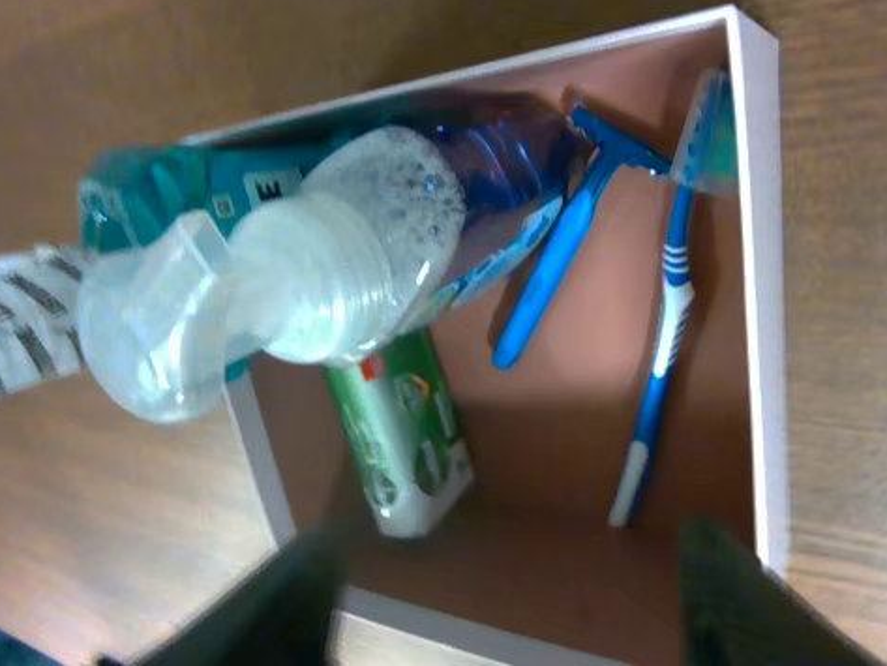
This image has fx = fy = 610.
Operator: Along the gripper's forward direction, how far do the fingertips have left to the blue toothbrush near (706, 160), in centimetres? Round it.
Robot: 14 centimetres
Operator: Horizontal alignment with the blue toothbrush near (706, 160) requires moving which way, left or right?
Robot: Right
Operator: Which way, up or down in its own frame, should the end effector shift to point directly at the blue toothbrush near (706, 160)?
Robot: Up
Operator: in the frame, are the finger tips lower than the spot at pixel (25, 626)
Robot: No
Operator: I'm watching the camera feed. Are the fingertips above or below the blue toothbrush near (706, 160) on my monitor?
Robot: Below
